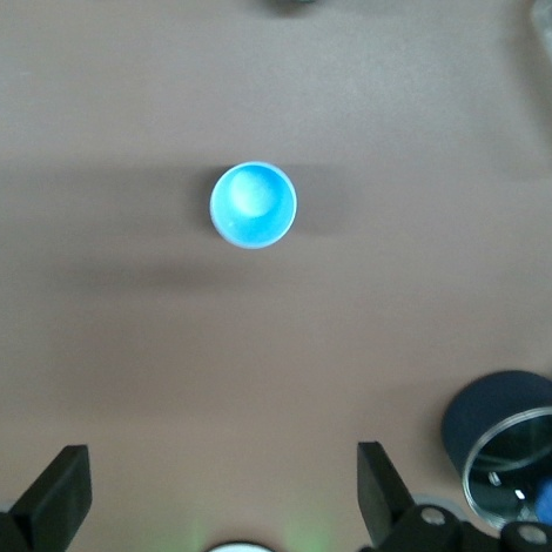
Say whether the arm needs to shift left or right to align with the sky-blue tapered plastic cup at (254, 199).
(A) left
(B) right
B
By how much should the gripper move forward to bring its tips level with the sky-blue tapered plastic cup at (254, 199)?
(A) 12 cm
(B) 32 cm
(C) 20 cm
B
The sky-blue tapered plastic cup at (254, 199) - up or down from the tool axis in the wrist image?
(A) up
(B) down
A
